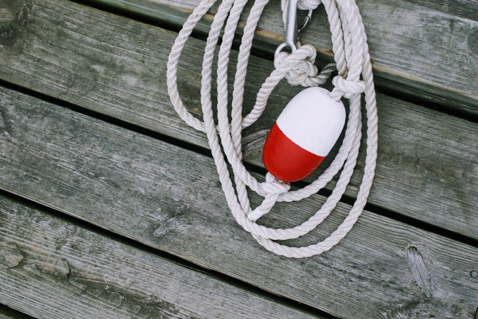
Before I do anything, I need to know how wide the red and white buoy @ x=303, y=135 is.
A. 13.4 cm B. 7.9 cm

B

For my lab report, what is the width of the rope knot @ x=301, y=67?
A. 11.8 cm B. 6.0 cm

B

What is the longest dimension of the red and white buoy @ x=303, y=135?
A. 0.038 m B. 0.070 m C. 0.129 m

C

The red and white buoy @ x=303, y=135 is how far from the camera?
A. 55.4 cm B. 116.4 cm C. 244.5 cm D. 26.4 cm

A

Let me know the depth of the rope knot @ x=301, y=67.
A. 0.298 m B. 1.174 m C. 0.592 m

C

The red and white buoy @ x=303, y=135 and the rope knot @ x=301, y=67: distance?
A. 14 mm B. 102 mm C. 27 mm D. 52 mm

B

